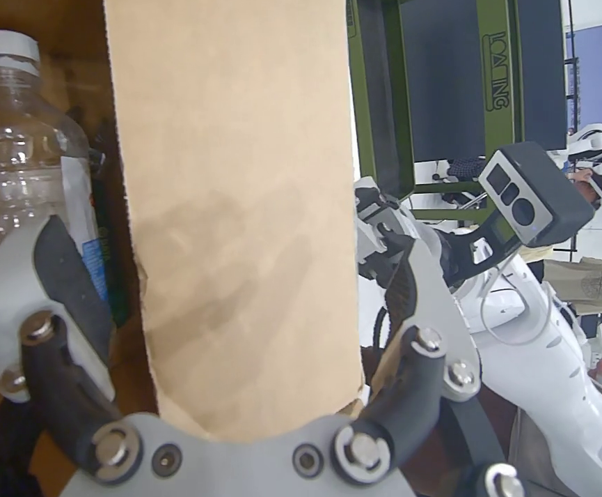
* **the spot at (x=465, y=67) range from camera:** 43.8 inches.
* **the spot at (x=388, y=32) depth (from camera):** 43.8 inches.
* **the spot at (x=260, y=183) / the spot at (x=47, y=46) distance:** 6.3 inches.
